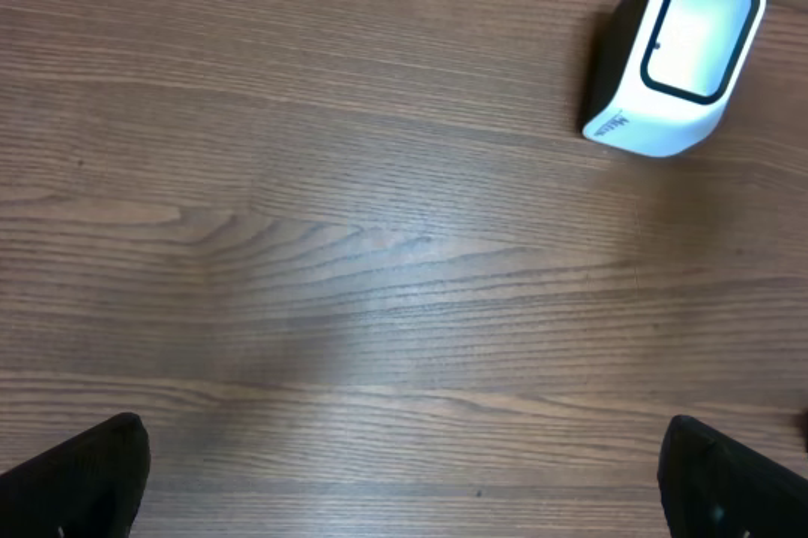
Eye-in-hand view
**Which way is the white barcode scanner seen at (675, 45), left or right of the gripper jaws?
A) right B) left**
A

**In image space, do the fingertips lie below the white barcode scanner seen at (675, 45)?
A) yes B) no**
A

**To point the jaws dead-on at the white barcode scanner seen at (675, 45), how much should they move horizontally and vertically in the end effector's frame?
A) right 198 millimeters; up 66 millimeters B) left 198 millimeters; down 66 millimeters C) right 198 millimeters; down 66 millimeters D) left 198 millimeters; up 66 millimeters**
A

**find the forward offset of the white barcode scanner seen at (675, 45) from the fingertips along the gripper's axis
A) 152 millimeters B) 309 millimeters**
B

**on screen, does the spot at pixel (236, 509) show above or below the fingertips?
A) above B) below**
B

